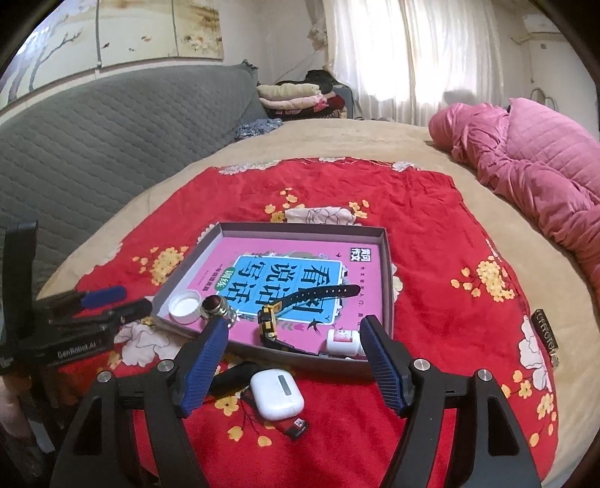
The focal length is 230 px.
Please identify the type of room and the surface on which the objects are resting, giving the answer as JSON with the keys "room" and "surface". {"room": "bedroom", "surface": "bed with a red floral cloth spread over it"}
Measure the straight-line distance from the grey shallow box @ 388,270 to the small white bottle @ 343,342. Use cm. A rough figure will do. Around 12 cm, point to point.
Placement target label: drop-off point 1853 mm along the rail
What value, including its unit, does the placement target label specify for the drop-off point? 1853 mm
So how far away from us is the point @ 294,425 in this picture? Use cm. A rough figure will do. It's roughly 18 cm from the lens.
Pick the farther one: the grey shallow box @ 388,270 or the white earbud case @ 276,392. That would be the grey shallow box.
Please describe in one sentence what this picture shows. The picture shows a gripper's jaws in front of a bed, on which a shallow tray holds a pink book or printed sheet with a black-strapped watch and other small items on top, while a white earbud case lies just outside the tray.
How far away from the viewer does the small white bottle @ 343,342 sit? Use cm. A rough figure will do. I'd say 21 cm.
